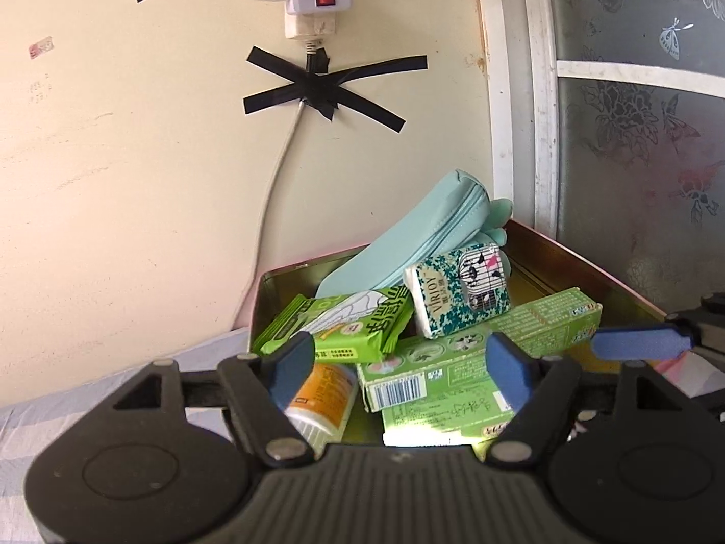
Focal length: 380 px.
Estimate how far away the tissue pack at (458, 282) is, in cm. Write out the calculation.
Physical size ≈ 5.5 cm
Opposite edges: (448, 252), (473, 325)
Apparent size = sqrt((473 - 448)^2 + (325 - 252)^2) = 77 px
Depth = focal length * physical size / apparent size = 380 * 5.5 / 77 = 27.1 cm
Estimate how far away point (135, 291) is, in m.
0.350
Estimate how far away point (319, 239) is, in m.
0.449
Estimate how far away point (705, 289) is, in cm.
34.6
